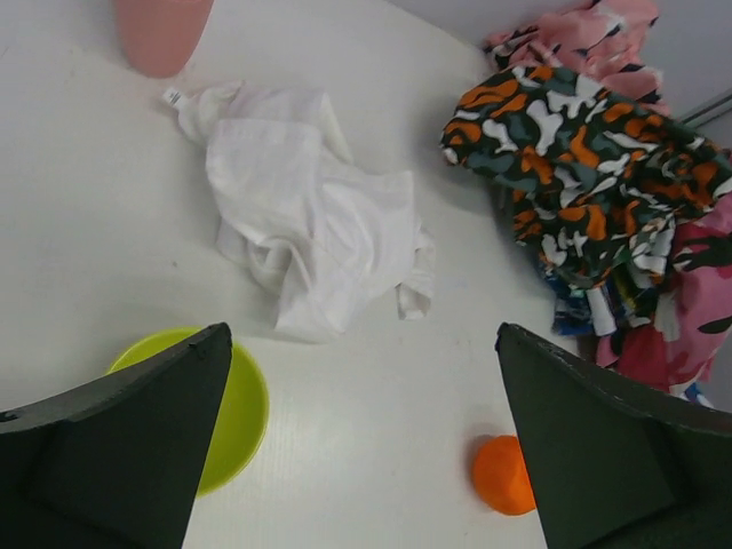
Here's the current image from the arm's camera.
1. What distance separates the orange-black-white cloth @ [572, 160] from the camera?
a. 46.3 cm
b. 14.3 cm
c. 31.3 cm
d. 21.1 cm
a
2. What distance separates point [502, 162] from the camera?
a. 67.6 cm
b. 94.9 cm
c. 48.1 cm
c
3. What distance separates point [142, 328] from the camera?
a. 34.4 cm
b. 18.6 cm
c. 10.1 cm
a
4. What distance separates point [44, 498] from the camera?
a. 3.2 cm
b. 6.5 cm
b
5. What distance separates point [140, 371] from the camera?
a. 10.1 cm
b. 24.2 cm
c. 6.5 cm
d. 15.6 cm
a
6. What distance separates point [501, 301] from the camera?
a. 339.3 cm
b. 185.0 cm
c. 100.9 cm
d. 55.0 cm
d
